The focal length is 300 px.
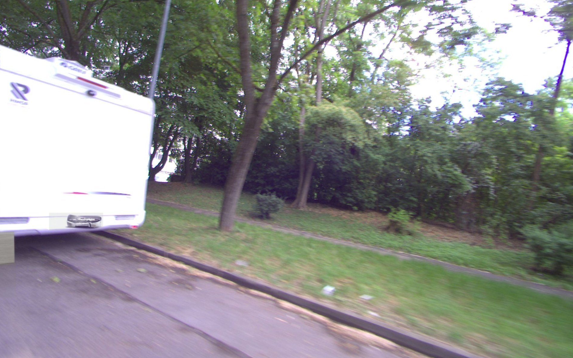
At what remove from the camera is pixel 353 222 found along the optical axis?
44.4 feet

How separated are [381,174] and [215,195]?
980 cm

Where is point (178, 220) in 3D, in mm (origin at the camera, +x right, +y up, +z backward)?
(-2927, -1095, -8024)

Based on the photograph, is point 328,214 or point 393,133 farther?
point 393,133

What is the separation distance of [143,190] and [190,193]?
1363cm

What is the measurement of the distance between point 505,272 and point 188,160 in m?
19.8

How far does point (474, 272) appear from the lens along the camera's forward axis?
800 centimetres

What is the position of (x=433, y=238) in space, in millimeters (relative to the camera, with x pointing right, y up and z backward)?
(5769, -2248, -11557)

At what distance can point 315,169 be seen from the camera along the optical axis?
664 inches

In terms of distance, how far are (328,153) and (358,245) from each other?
508cm

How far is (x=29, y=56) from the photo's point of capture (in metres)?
4.12

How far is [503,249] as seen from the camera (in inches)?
421

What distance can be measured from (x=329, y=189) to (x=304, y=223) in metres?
3.70

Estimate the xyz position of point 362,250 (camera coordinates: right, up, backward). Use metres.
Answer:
(2.03, -1.83, -7.84)

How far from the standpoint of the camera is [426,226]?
1285 cm

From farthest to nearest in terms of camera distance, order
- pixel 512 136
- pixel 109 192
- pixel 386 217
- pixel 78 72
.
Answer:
pixel 386 217, pixel 512 136, pixel 109 192, pixel 78 72

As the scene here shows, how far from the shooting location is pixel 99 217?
490cm

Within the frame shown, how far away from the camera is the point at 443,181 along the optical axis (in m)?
12.8

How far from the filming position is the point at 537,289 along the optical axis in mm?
7101

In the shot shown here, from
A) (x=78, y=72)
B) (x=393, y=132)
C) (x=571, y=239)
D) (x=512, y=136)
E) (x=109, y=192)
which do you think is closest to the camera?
(x=78, y=72)

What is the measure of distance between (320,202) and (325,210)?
1744mm

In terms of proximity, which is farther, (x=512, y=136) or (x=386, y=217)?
(x=386, y=217)

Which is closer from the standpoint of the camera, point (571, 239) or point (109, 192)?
point (109, 192)
